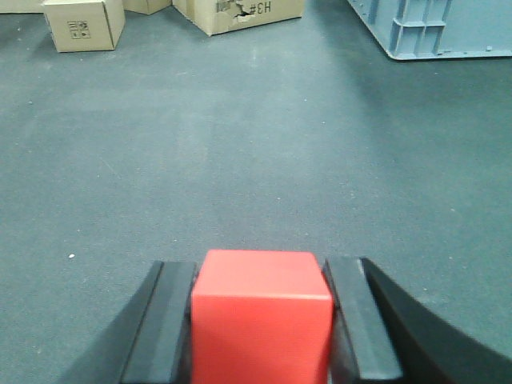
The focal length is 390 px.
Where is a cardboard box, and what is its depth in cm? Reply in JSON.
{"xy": [82, 24], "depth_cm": 76.4}
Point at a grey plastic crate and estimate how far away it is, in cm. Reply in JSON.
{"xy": [413, 30], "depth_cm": 70.0}
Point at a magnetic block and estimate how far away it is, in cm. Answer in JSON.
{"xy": [262, 303], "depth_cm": 9.2}
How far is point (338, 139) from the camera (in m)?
0.570
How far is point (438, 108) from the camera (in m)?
0.622
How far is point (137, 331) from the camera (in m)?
0.079
